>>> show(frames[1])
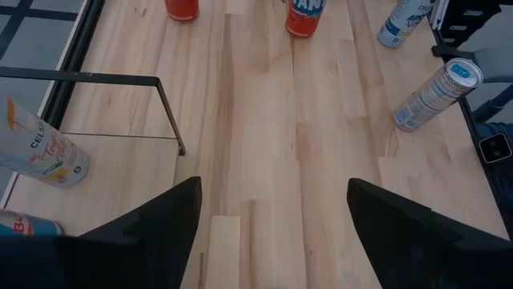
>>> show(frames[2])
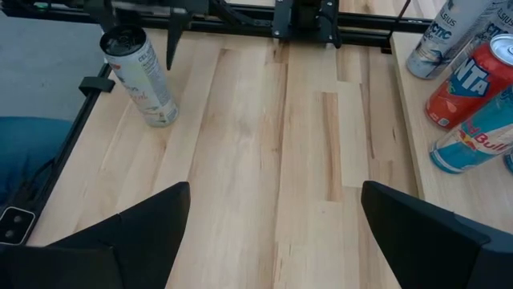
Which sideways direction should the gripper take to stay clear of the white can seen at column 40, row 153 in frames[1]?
right
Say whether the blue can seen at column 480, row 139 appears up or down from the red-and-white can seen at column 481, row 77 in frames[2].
down
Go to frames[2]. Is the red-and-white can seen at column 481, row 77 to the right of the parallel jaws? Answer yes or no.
yes
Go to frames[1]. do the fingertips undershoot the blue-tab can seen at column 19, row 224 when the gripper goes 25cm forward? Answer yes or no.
no
